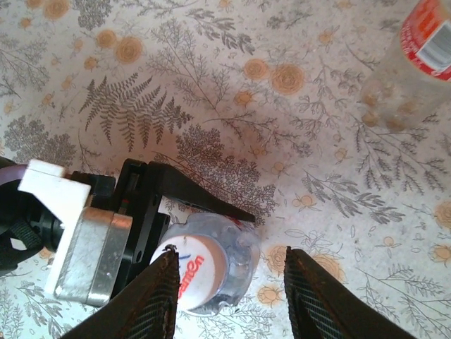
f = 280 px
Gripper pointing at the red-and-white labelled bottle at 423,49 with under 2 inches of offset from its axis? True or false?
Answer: false
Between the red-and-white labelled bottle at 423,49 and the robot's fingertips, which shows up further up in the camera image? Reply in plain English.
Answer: The red-and-white labelled bottle at 423,49 is further up in the camera image.
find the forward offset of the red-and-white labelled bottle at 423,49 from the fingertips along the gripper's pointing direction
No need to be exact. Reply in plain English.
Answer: For the fingertips to be even with the red-and-white labelled bottle at 423,49, the arm must advance 5 inches.
